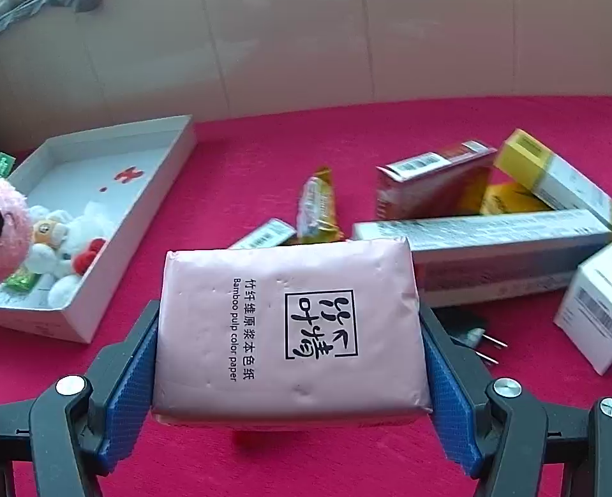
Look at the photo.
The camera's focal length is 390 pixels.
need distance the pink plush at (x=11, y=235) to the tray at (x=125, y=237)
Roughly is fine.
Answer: approx. 154 mm
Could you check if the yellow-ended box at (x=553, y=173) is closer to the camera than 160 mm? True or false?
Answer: false
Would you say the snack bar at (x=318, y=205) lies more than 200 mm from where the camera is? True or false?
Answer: true
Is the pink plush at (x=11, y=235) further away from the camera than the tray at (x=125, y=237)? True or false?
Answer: false
